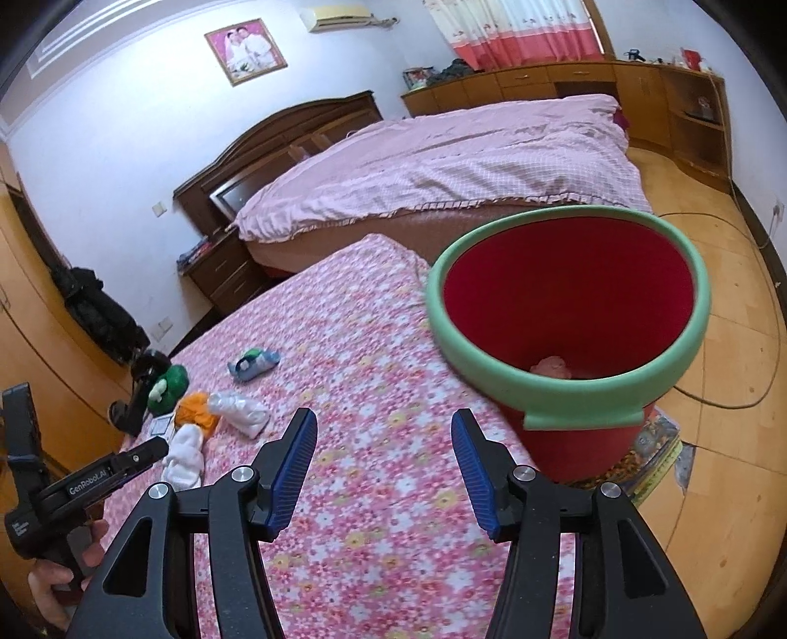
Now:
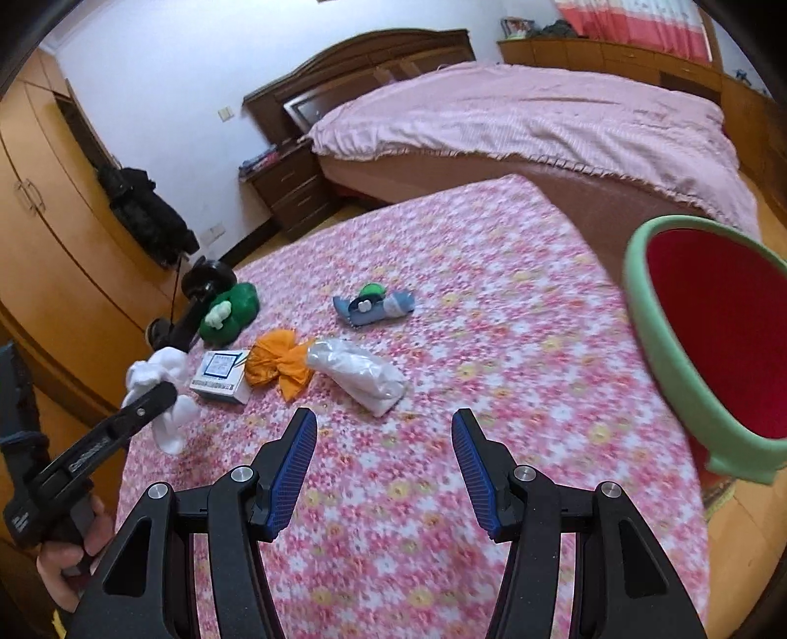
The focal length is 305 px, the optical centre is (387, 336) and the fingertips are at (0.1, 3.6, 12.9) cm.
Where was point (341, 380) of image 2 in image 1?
[228, 418]
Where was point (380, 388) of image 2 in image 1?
[248, 416]
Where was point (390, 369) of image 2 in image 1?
[253, 403]
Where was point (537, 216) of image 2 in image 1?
[376, 265]
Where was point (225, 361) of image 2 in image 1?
[164, 422]
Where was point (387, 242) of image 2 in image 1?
[270, 315]
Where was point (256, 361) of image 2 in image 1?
[180, 416]
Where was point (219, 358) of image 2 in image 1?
[160, 421]
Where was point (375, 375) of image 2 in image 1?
[241, 406]
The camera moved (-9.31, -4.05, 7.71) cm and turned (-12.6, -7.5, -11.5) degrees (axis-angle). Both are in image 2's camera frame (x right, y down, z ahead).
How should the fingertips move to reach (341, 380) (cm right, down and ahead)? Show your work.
Same point in image 1: (228, 418)
Lens distortion: too large to triangulate
Depth by eye ≈ 20.2 cm
Right of the camera = (x - centre x) × depth / focal length = (341 - 387) × 20.2 / 305 = -3.0 cm
Down from the camera = (y - centre y) × depth / focal length = (380 - 336) × 20.2 / 305 = 2.9 cm
From the fingertips = (right, down, depth) - fingertips = (-3.0, 2.9, 20.2) - (0.1, 3.6, 12.9) = (-3.1, -0.7, 7.3) cm
Between the fingers? no
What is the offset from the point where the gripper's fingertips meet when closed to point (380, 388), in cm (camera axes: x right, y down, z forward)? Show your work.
Same point in image 1: (248, 416)
Lens distortion: too large to triangulate
Depth by eye ≈ 19.0 cm
Right of the camera = (x - centre x) × depth / focal length = (380 - 387) × 19.0 / 305 = -0.4 cm
Down from the camera = (y - centre y) × depth / focal length = (388 - 336) × 19.0 / 305 = 3.2 cm
From the fingertips = (right, down, depth) - fingertips = (-0.4, 3.2, 19.0) - (0.1, 3.6, 12.9) = (-0.5, -0.4, 6.1) cm
Between the fingers? no
